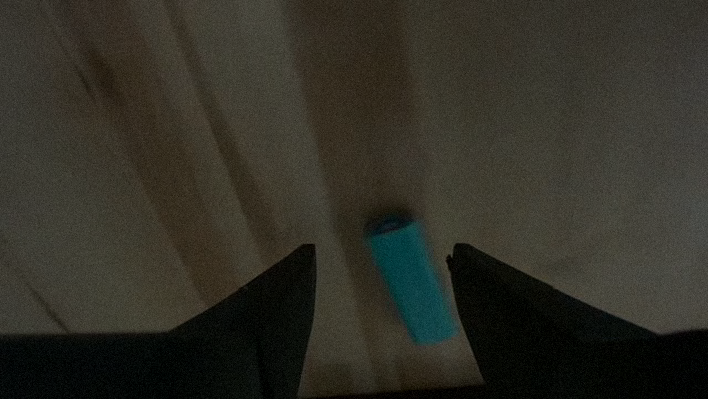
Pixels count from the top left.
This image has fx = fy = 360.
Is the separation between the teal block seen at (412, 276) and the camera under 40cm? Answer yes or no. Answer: yes
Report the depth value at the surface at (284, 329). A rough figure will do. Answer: Seen from the camera, the surface at (284, 329) lies at a depth of 7cm.
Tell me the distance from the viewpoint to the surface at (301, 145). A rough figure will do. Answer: The surface at (301, 145) appears at a camera distance of 15cm.
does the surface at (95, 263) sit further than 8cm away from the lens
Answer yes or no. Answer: yes
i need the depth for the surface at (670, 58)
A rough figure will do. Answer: The range from the camera to the surface at (670, 58) is 13cm.
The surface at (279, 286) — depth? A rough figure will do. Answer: Along the camera's viewing axis, the surface at (279, 286) is 7cm out.
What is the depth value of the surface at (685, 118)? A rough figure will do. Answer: In this image, the depth of the surface at (685, 118) is roughly 14cm.
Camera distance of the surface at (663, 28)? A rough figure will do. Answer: Along the camera's viewing axis, the surface at (663, 28) is 12cm out.
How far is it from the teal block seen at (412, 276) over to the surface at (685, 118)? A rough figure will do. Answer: The real-world distance between the teal block seen at (412, 276) and the surface at (685, 118) is approximately 12cm.
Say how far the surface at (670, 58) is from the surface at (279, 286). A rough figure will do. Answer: The segment joining the surface at (670, 58) and the surface at (279, 286) has a length of 16cm.
